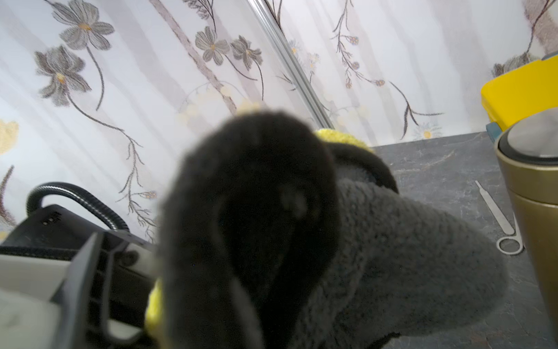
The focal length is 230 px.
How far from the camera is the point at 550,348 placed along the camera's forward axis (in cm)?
22.9

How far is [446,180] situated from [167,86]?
2.288 ft

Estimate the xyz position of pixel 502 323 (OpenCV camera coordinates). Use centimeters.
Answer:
(25.2, 15.7, 26.3)

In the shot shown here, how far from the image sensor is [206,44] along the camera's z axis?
67.1 cm

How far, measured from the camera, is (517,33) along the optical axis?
418 millimetres

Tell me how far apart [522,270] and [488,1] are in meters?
0.43

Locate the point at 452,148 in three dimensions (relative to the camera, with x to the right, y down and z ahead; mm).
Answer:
(397, -55, 534)

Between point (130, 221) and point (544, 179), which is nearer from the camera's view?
point (544, 179)

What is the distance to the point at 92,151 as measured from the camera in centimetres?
54.5

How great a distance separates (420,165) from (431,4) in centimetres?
31.7

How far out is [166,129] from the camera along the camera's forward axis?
24.49 inches

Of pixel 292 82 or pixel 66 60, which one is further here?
pixel 292 82

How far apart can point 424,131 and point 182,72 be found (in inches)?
27.04

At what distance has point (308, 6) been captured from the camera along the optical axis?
0.67m

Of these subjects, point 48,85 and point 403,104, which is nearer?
point 48,85

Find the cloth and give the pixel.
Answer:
(390, 259)

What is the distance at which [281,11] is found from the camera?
2.412ft

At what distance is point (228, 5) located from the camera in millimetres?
703
